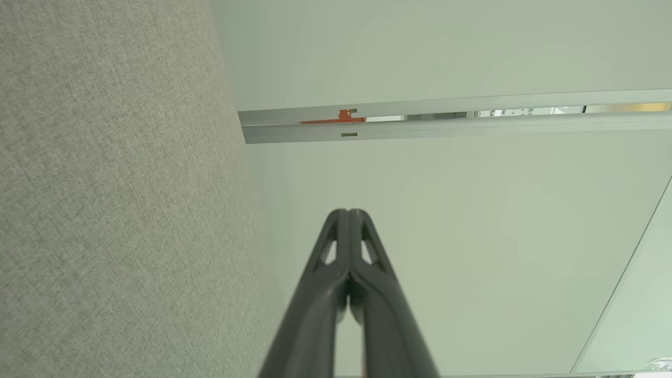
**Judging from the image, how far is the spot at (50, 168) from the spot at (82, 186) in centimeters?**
2.0 centimeters

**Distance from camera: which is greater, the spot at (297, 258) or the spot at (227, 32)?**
the spot at (297, 258)

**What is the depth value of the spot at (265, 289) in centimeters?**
45.6 centimeters

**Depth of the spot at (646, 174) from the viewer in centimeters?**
73.5 centimeters

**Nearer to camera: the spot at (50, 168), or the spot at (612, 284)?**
the spot at (50, 168)

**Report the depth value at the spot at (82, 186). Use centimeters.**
17.7 centimeters

